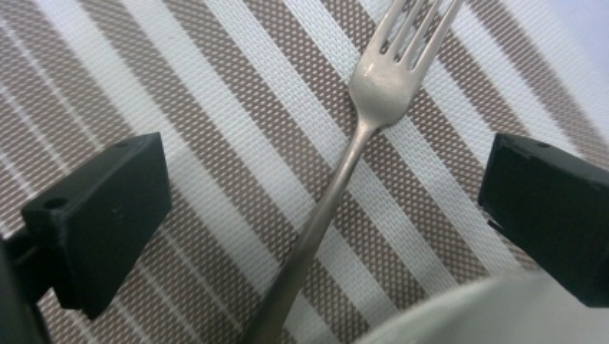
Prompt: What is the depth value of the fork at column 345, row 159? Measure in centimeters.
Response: 10.6 centimeters

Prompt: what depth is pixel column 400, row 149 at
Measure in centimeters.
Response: 11.0 centimeters

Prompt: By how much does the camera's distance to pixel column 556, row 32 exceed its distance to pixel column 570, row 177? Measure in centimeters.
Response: 5.8 centimeters

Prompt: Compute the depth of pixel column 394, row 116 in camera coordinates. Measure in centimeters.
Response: 10.8 centimeters

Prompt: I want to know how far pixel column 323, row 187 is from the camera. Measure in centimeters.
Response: 10.7 centimeters

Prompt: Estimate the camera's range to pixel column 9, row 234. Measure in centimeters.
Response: 9.6 centimeters

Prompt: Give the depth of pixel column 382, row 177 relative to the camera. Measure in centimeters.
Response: 10.9 centimeters

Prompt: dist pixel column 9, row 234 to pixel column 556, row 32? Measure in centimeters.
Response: 20.4 centimeters

